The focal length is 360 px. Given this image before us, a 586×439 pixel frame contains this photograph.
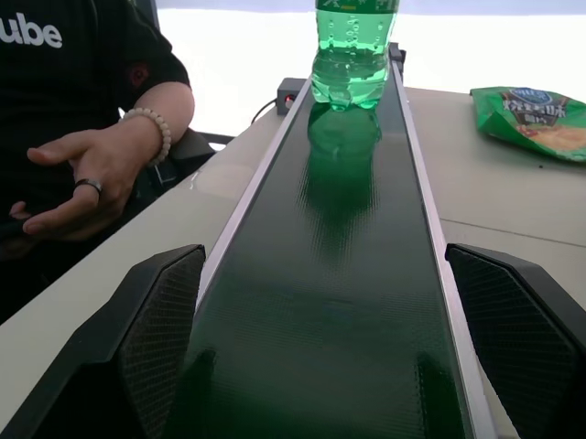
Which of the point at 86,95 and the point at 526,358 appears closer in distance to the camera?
the point at 526,358

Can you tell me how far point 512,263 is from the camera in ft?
0.249

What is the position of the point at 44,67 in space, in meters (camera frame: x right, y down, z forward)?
(-0.320, -0.199, 0.459)

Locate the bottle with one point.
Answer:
[352, 47]

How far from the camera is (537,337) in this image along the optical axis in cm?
6.5

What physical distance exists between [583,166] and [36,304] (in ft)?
1.565

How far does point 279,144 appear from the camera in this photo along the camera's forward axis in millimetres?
224

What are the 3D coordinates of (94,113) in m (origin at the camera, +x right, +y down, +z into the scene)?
(-0.298, -0.162, 0.538)

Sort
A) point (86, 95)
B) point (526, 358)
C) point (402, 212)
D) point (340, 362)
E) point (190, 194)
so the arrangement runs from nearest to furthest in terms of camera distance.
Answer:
point (526, 358), point (340, 362), point (402, 212), point (190, 194), point (86, 95)

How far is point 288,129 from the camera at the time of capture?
248 millimetres

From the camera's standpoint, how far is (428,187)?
0.593ft

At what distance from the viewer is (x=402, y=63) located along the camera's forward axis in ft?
1.557

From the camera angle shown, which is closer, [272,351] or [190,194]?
[272,351]

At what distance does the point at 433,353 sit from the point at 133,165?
0.404m

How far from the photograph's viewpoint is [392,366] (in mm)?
98

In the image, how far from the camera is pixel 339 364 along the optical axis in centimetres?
9.9

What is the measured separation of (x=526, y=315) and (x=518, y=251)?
21.1 cm

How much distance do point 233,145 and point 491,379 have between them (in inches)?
14.54
